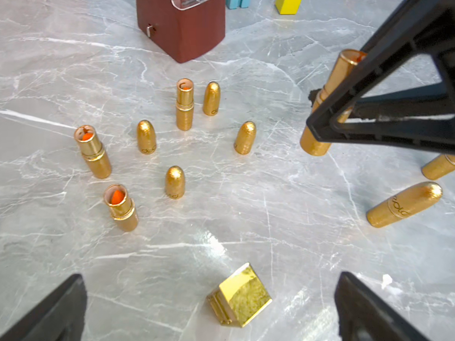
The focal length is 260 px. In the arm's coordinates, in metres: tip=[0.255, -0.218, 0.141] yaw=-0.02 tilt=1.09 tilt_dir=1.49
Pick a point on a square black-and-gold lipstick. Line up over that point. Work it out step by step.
Square black-and-gold lipstick: pixel (239, 295)
Where the gripper would land: (192, 311)
Gap right in the image ≈ 0.021 m
Gap up in the image ≈ 0.002 m
Image right, in the arm's axes = (cos(yaw), sin(yaw)) = (cos(-0.02), sin(-0.02)) = (1.000, -0.020)
Image up, in the arm's axes = (-sin(yaw), cos(yaw)) = (0.020, 1.000)
Move = gap right · image right + gap up · image up = 0.021 · (1.000, -0.020) + 0.002 · (0.020, 1.000) = (0.021, 0.002) m
Goal = tip + move = (0.255, -0.218) + (0.021, 0.002) = (0.276, -0.216) m
Distance to move = √(0.021² + 0.002²) = 0.021 m
Lined up already (within 0.02 m)? 0.021 ≥ 0.02, so no
